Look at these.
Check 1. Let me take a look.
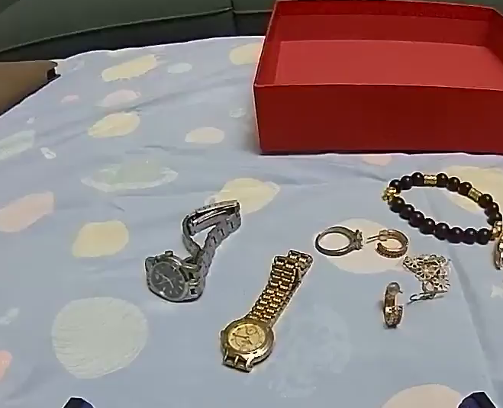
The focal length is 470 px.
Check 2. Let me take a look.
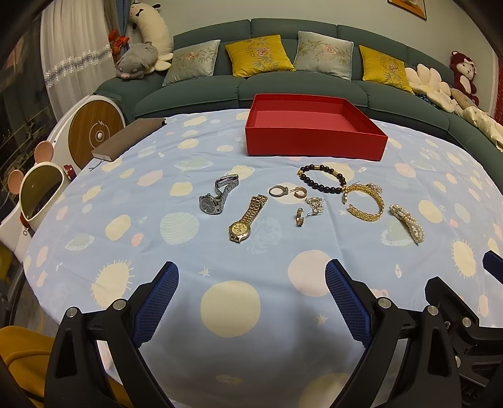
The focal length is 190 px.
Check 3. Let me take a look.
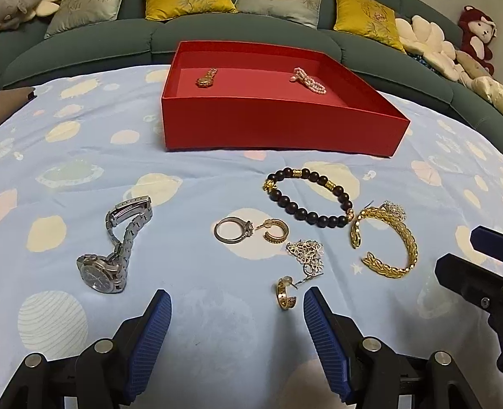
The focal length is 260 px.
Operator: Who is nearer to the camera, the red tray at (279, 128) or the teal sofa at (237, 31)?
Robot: the red tray
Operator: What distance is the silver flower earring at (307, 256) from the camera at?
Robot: ~15.9 cm
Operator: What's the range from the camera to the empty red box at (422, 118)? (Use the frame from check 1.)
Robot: ~28.7 cm
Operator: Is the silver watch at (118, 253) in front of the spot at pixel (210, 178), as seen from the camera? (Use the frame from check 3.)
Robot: yes
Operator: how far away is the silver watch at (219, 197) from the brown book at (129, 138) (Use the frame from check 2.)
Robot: ~38.0 cm
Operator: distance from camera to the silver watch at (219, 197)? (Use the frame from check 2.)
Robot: ~23.6 cm
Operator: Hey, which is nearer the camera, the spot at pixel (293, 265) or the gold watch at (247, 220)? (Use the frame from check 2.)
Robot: the spot at pixel (293, 265)
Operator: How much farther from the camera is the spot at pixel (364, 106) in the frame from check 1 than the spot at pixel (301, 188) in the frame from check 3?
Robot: 8.3 cm
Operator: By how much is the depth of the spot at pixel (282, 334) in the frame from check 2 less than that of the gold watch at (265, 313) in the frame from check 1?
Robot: 7.8 cm
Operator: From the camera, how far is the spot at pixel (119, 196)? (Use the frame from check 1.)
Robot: ~29.9 cm
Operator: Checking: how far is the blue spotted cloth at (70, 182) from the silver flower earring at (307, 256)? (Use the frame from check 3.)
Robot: ~19.2 cm
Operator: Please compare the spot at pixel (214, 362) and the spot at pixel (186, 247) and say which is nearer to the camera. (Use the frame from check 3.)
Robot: the spot at pixel (214, 362)
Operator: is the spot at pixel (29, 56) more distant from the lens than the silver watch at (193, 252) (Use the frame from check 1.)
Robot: yes
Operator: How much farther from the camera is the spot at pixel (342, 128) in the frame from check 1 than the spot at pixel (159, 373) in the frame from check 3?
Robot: 19.9 cm
